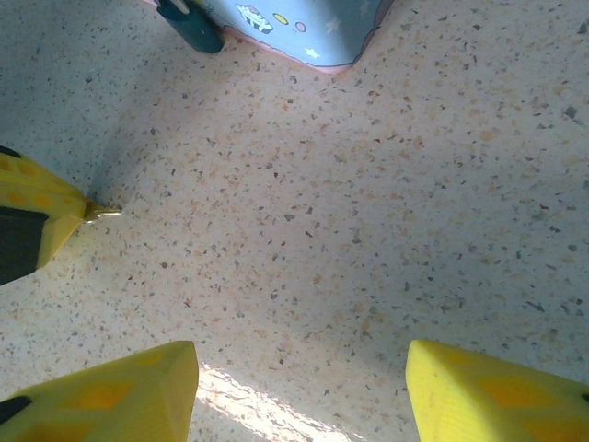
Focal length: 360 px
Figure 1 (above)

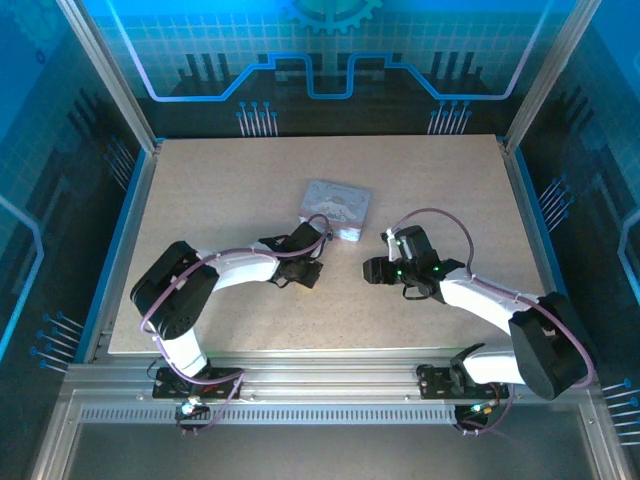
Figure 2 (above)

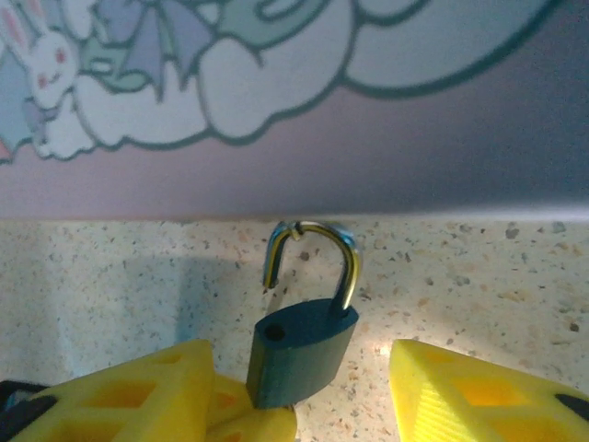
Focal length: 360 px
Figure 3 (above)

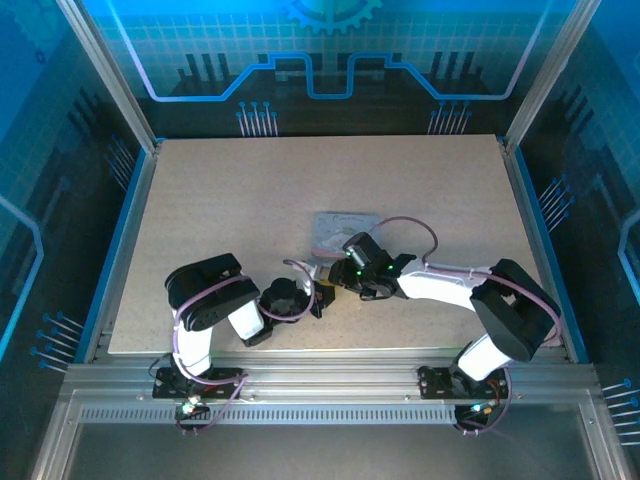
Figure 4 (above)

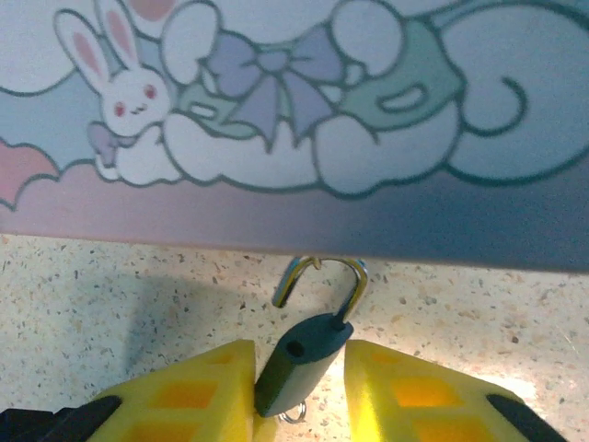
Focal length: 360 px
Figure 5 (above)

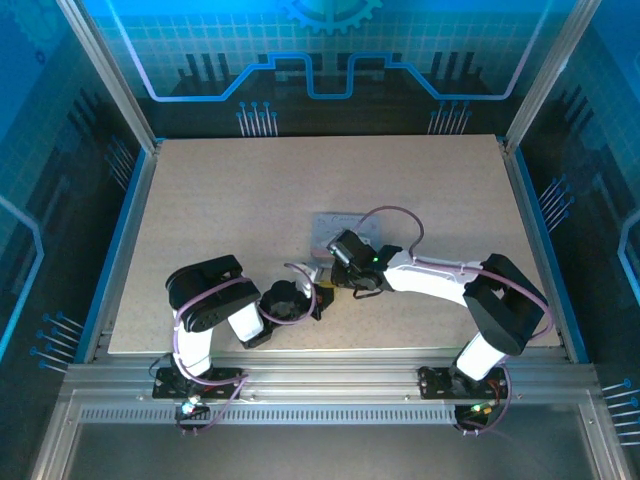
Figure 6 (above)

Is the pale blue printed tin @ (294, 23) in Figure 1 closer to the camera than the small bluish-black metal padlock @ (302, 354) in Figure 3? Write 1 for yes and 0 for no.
0
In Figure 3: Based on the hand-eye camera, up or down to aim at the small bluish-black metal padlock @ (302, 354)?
up
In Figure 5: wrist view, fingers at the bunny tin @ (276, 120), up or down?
up
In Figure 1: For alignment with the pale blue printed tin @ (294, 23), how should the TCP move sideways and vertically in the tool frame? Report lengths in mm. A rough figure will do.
left 2mm; up 80mm
